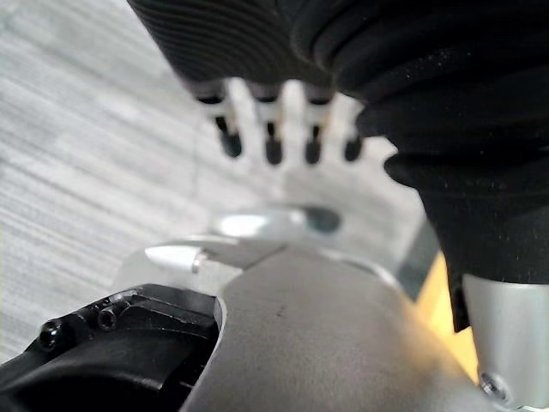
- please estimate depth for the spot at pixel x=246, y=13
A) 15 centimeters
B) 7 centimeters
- B
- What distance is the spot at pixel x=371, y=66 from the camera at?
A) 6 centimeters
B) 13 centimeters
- A
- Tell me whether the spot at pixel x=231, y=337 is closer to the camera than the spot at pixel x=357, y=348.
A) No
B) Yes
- B
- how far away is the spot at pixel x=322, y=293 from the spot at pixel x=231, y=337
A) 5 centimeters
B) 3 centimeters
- A
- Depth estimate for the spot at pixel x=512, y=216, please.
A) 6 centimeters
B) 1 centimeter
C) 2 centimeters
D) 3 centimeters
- A
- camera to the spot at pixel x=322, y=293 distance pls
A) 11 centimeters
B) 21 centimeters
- A
